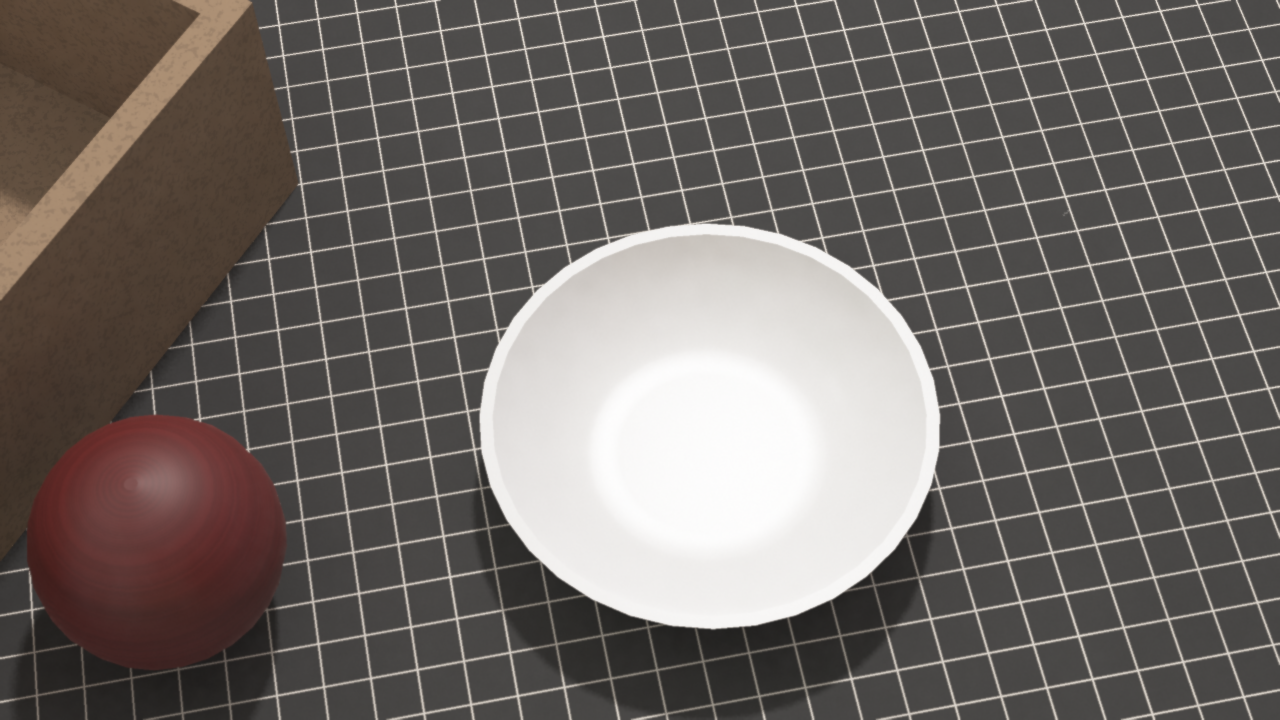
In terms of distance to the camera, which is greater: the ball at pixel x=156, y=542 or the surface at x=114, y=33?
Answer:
surface at x=114, y=33
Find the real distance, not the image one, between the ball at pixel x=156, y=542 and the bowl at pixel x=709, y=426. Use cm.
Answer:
14.2
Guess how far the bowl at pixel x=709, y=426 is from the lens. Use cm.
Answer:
53.2
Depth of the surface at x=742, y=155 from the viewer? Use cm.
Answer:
57.8
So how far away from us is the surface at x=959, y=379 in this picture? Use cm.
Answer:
54.3
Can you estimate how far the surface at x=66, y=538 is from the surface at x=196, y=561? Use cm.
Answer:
2.9
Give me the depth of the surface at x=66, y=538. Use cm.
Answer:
46.5
